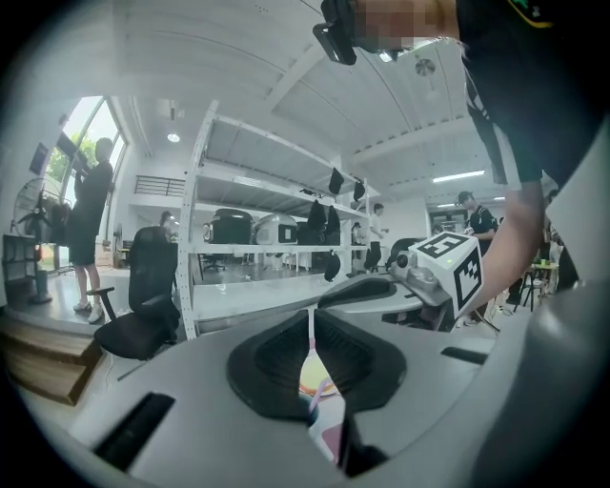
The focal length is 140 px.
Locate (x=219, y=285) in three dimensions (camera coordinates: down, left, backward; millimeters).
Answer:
(395, 790, -1162)

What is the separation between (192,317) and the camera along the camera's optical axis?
1.938 ft

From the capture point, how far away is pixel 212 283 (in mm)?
2435

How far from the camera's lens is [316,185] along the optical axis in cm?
187.5

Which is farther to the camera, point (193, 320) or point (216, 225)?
point (216, 225)

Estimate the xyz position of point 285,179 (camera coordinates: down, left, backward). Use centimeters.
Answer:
(-77.5, 26.4, -169.1)

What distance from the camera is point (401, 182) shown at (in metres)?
3.518

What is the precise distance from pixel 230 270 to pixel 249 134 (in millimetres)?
3936

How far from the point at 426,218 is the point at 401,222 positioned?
889mm

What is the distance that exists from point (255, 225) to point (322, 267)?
3.437 m

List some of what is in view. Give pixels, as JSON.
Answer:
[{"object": "cup", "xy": [307, 397]}]

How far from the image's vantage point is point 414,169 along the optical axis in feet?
9.070

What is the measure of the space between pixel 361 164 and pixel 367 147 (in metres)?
0.424

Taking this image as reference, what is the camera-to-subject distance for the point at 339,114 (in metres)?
1.630

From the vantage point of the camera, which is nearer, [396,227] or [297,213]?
[297,213]

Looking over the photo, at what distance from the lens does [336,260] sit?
1286 millimetres

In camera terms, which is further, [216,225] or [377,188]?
[377,188]

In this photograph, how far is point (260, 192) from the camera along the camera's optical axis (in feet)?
3.203
